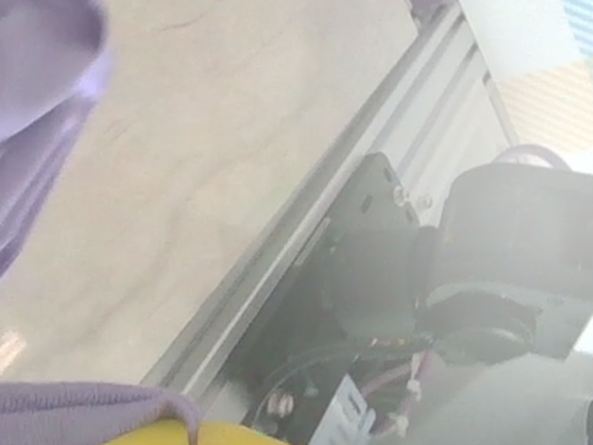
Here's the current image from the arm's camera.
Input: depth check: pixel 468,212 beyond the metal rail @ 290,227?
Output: no
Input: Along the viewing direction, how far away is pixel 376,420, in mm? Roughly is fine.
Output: 447 mm
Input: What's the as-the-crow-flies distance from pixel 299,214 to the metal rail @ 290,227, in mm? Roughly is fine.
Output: 11 mm
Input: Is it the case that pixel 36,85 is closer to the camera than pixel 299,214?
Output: yes
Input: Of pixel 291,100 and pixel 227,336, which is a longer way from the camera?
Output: pixel 291,100
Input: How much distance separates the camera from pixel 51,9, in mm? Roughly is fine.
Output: 266 mm
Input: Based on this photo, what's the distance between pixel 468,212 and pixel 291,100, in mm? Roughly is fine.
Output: 133 mm
